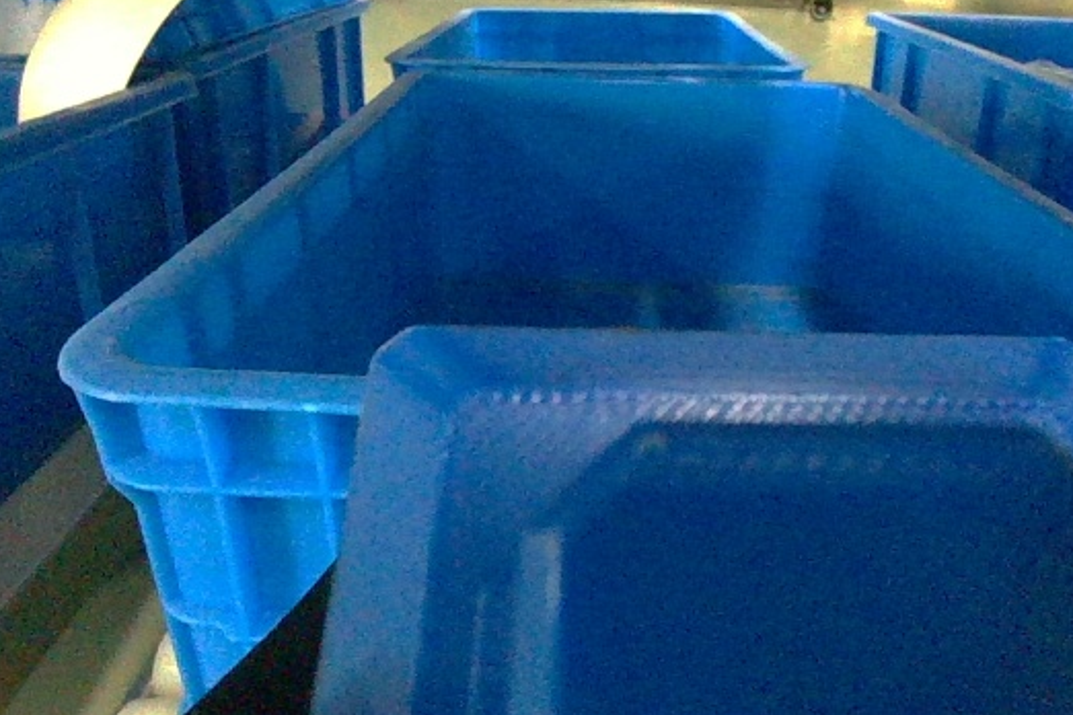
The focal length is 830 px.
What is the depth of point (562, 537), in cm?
7.9
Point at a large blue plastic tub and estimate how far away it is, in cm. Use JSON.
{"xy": [730, 531], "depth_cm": 7.6}
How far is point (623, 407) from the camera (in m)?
0.119
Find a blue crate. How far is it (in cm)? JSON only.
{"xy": [514, 42], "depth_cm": 98.5}
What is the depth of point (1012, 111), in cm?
65.0
